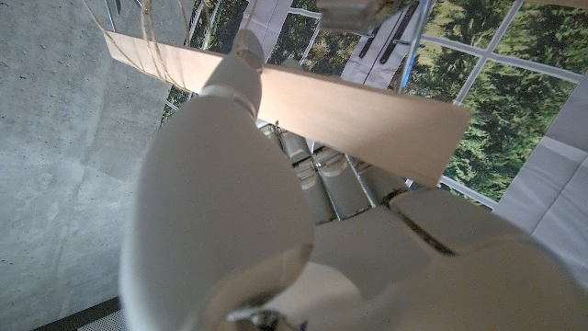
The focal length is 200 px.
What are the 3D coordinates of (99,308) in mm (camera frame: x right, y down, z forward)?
(-986, 656, 1062)

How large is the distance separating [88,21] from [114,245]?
0.869 metres

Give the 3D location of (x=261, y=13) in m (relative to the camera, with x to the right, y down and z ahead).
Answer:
(-0.082, -0.423, 0.598)

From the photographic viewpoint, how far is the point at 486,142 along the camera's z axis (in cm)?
33.4

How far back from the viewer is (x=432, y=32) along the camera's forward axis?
0.383 metres

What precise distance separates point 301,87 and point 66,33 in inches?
34.95

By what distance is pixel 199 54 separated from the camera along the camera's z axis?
162mm

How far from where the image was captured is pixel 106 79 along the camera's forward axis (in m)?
0.706

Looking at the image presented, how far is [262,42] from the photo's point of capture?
23.31 inches

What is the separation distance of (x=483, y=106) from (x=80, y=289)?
61.57 inches

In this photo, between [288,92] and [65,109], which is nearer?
[288,92]

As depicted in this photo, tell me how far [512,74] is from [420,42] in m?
0.148

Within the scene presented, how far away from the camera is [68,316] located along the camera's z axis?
38.69 inches

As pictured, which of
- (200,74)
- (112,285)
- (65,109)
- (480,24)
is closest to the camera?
(200,74)

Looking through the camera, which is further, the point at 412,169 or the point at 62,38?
the point at 62,38

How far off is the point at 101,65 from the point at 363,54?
0.827 m

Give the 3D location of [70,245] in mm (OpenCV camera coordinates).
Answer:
(-915, 284, 854)

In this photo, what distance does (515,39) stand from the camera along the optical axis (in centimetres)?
33.0

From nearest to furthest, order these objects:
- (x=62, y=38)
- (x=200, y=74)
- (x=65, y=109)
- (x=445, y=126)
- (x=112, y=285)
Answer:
(x=445, y=126)
(x=200, y=74)
(x=62, y=38)
(x=65, y=109)
(x=112, y=285)

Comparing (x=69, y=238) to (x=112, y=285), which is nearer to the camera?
(x=69, y=238)

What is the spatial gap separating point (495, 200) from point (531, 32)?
24.9 centimetres

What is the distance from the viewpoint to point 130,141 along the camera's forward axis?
0.842 meters

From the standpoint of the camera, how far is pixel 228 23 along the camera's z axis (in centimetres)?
65.8
